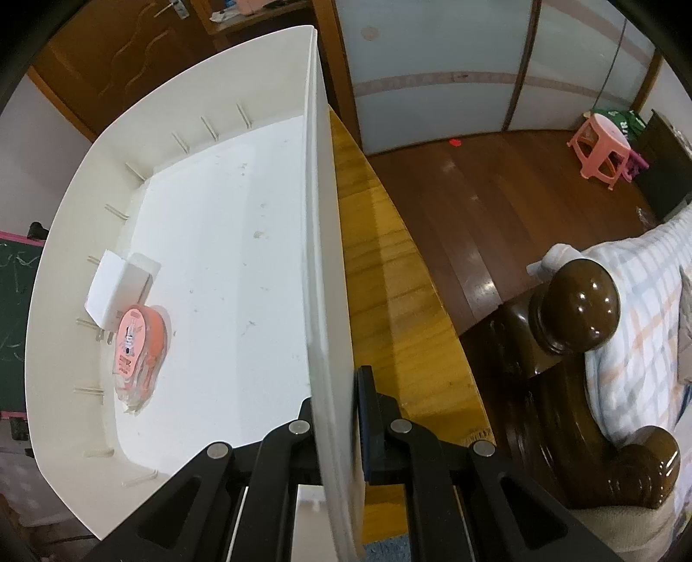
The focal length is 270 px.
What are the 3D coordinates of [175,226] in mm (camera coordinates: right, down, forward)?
(-145, -66, 182)

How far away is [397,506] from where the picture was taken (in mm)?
111

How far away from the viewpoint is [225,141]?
7.94 inches

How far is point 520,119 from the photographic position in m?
0.866

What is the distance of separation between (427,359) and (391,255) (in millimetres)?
59

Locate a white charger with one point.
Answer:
(118,288)

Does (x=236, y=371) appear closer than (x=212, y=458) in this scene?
No

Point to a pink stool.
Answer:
(600,146)

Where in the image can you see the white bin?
(322, 259)

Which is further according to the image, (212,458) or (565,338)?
(565,338)

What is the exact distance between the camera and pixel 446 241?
85.1 cm

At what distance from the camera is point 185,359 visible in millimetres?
149

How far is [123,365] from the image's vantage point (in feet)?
0.445

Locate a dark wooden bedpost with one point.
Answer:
(580, 303)

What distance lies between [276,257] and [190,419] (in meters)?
0.119

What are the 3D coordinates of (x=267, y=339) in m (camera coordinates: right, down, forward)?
(-0.046, 0.019, 0.144)

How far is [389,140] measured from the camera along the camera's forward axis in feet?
3.044

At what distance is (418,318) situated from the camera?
13.4 centimetres

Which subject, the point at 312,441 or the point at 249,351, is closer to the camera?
the point at 312,441

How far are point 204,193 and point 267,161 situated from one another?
0.060 metres

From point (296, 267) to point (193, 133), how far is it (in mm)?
195
